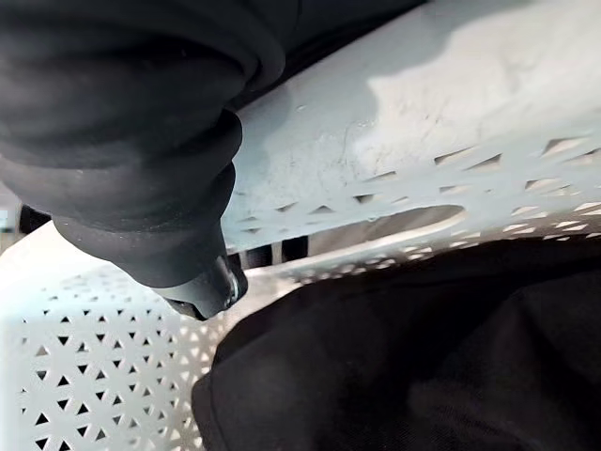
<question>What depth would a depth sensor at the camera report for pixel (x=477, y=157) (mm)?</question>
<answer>74</answer>
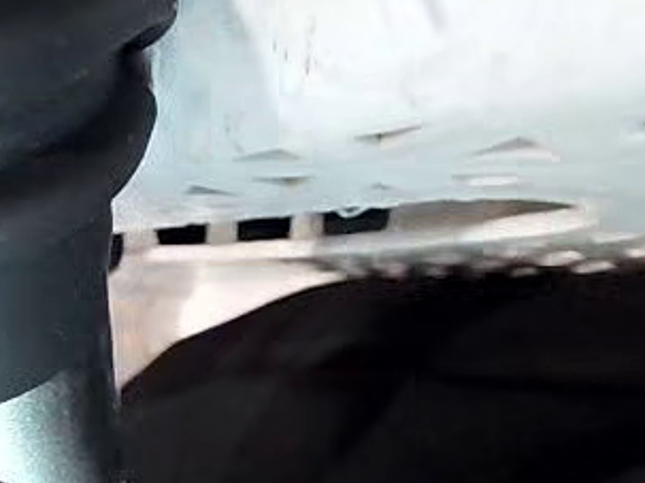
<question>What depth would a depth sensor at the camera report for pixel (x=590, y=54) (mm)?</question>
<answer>59</answer>
